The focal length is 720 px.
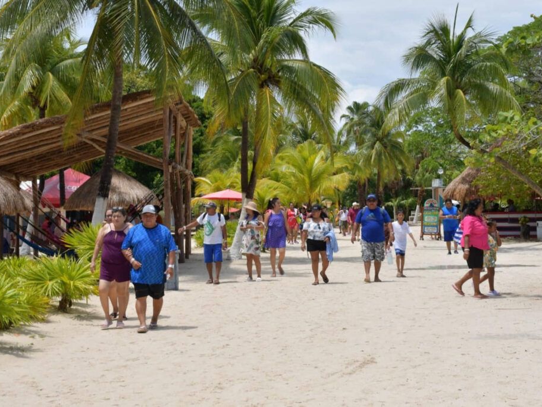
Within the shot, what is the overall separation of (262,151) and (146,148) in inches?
1041

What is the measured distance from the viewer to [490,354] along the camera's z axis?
6.96 m

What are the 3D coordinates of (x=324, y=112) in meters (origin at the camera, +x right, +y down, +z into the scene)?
(1.61, -2.73, 21.64)

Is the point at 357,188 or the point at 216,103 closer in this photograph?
the point at 216,103

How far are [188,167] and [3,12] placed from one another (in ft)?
27.0

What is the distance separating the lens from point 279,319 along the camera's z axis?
9.67 meters

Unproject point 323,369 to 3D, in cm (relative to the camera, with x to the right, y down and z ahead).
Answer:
(48, 151, 655)

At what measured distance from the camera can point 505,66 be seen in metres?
26.1

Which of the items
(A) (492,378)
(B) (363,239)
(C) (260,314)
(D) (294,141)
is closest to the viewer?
(A) (492,378)

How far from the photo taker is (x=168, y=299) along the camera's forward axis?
1209cm

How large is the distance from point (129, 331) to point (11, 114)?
1597 centimetres

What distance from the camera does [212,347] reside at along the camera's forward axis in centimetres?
775

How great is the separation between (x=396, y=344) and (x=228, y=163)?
1609 inches

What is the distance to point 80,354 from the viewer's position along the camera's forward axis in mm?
7475

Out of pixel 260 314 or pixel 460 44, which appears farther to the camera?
pixel 460 44

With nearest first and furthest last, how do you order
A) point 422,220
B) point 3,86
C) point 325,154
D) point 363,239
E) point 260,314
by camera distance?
point 260,314, point 363,239, point 3,86, point 422,220, point 325,154

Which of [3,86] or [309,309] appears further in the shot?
[3,86]

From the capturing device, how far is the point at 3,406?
550 centimetres

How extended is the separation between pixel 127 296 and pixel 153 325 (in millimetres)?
543

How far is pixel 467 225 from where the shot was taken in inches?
434

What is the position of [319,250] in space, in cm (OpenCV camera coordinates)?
(93, 91, 1385)

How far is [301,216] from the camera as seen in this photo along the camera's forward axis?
111 ft

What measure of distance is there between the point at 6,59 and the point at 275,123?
785 cm
